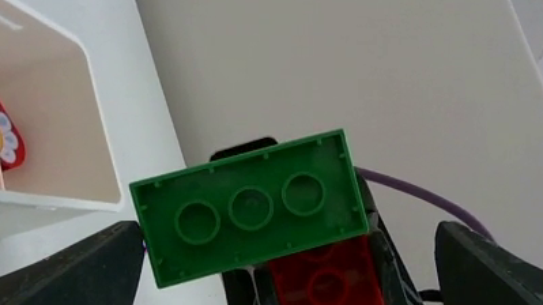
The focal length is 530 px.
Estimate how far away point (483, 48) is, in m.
0.782
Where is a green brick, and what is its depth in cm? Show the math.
Location: (278, 200)
Edges: (236, 157), (263, 261)
Span in pixels = √((263 - 236)² + (261 - 157)²) = 107 px
Real span ≈ 3.1 cm
Distance from the camera = focal length × real span / span in pixels = 530 × 3.1 / 107 = 15.4 cm
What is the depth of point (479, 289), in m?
0.115
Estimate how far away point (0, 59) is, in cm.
38.8
